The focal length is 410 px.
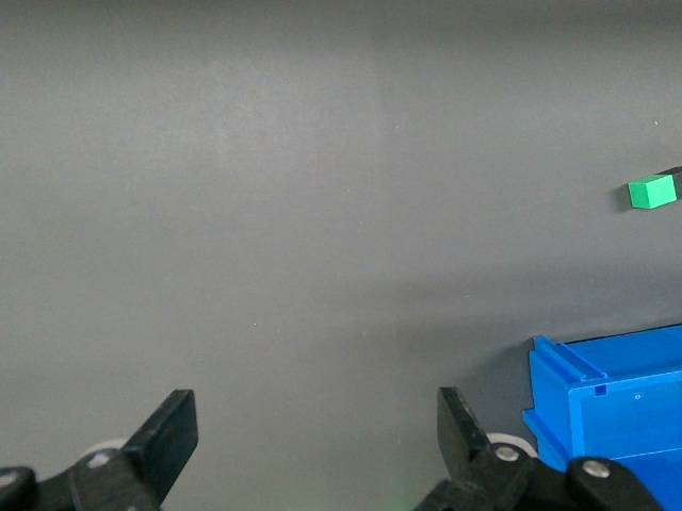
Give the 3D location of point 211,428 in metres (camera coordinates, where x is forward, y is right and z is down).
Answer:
(0.630, -0.204, 0.259)

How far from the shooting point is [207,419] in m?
0.627

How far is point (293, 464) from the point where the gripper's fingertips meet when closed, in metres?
0.547

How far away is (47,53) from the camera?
0.532m

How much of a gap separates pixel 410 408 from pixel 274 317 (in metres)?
0.248

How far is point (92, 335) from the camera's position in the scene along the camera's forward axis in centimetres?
60.2

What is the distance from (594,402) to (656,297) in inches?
7.09

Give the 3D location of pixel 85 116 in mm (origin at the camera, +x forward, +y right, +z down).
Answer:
(546, -345, -192)

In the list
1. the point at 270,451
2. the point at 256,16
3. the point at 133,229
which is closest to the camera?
the point at 256,16

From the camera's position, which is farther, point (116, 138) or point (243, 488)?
point (243, 488)

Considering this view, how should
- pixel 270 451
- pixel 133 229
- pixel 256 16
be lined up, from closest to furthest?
pixel 256 16 → pixel 133 229 → pixel 270 451

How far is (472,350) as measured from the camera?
608mm

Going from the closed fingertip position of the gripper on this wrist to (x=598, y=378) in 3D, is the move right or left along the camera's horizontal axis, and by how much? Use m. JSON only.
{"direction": "right", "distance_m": 0.301}

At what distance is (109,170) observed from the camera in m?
0.559

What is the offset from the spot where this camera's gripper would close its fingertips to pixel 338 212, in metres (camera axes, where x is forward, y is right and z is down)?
(0.407, 0.002, -0.128)

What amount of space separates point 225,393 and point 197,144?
1.192ft

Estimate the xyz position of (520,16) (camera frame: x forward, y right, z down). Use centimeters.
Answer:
(52.6, 22.6, -31.3)

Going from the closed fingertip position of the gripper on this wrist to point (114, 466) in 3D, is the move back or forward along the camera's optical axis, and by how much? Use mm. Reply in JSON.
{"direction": "back", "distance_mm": 62}

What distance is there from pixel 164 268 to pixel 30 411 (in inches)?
12.39

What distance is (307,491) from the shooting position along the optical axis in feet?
2.133

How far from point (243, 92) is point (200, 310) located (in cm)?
30.8

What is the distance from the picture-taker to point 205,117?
0.547 metres

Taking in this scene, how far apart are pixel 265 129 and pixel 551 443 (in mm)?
553

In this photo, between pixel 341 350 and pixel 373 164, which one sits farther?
pixel 341 350

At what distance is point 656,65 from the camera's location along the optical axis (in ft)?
1.762

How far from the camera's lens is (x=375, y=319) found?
1.966 feet
